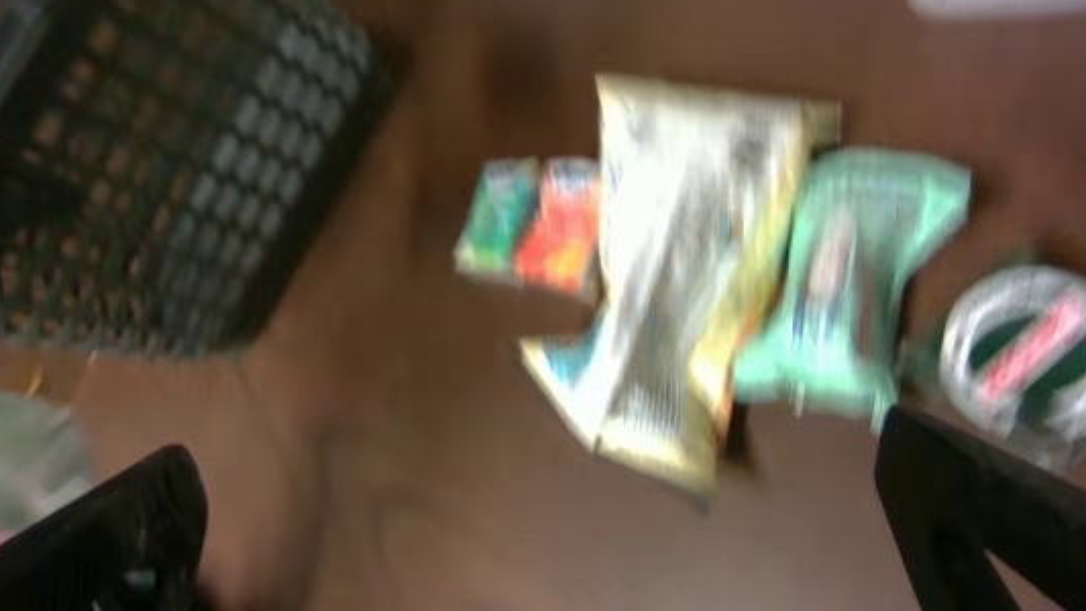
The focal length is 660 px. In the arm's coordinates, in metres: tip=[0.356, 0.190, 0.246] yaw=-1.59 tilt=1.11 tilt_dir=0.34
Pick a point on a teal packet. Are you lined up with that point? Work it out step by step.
Teal packet: at (885, 200)
Where the gripper would land, going straight down: (871, 596)
Offset right in the image ≈ 0.052 m
Offset up in the image ≈ 0.149 m
Image right, in the arm's axes = (cos(yaw), sin(yaw)) = (cos(-1.59), sin(-1.59)) = (-0.019, -1.000)
Image up, in the arm's axes = (-sin(yaw), cos(yaw)) = (1.000, -0.019)
Move = offset right × image right + offset up × image up = 0.052 × (-0.019, -1.000) + 0.149 × (1.000, -0.019) = (0.148, -0.055) m
New position = tip + move = (0.356, 0.190) + (0.148, -0.055) = (0.504, 0.135) m
Distance to move = √(0.148² + (-0.055)²) = 0.158 m
Lined up (within 0.02 m)? 0.158 ≥ 0.02, so no
